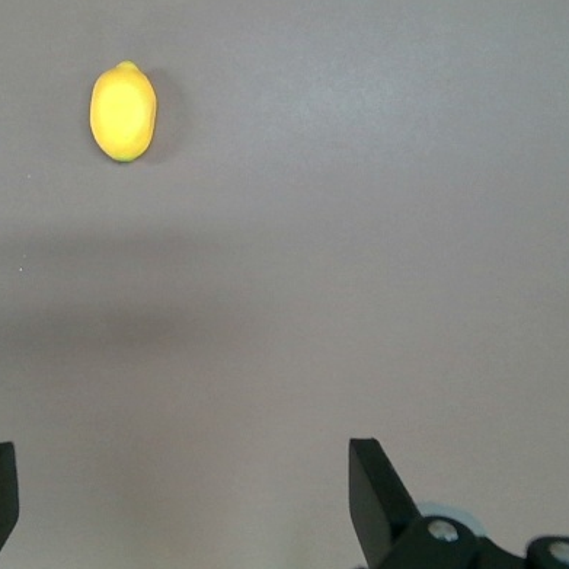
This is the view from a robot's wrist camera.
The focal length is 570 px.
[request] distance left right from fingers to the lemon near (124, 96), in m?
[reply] Left by 0.071 metres.
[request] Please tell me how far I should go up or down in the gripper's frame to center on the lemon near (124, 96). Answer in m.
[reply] Up by 0.151 metres.
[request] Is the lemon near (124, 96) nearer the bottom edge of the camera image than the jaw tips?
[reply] No.
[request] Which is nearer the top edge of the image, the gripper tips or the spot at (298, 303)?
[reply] The spot at (298, 303).
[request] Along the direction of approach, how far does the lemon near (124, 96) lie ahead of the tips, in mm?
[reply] 356 millimetres.
